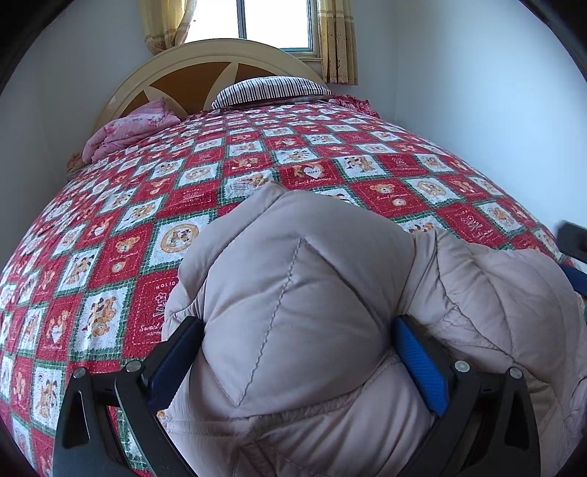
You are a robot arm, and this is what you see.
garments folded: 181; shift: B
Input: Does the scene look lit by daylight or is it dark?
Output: It looks lit by daylight, with a bright window at the back of the room.
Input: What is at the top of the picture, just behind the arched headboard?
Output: It is a bright window with curtains at its sides.
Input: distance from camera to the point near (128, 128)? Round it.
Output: 77 centimetres.
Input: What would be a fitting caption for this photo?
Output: A robot gripper reaches for a puffy garment on a bed with a patterned red cover.
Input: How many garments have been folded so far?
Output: 181 garments
